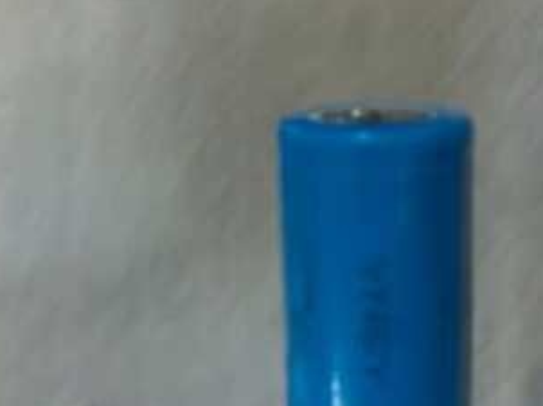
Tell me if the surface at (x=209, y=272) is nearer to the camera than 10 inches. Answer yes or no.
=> No
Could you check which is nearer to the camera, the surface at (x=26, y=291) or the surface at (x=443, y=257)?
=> The surface at (x=443, y=257)
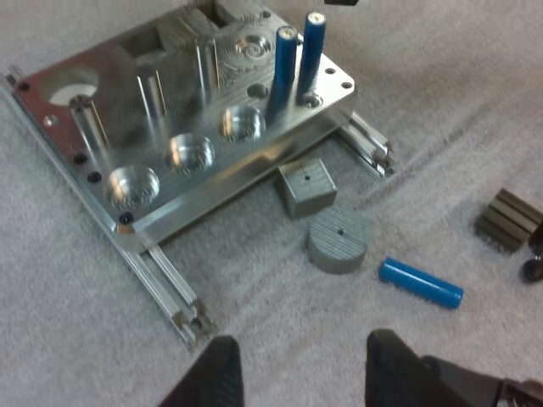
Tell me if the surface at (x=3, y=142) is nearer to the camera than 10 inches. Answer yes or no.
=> No
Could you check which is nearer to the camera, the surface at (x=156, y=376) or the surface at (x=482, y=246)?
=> The surface at (x=156, y=376)
